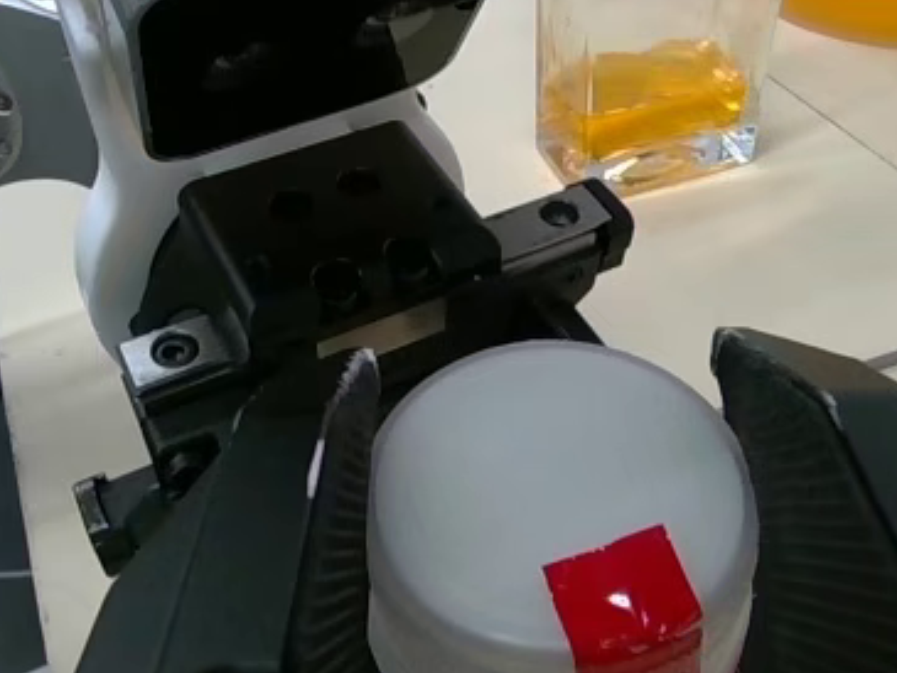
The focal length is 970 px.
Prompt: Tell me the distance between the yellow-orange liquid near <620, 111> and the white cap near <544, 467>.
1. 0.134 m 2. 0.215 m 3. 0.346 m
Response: 3

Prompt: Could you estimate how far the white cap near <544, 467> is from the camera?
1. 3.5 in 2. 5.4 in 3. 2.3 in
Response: 1

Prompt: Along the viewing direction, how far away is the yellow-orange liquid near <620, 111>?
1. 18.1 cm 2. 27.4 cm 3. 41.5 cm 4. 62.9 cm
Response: 3

